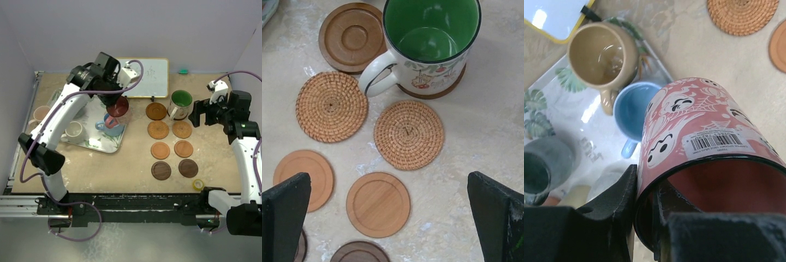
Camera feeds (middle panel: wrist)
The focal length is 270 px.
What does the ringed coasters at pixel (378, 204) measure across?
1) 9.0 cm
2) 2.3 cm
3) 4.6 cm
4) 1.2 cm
1) 9.0 cm
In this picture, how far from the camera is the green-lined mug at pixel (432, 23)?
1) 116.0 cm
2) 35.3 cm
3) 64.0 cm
2) 35.3 cm
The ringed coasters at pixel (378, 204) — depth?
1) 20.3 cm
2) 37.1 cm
2) 37.1 cm
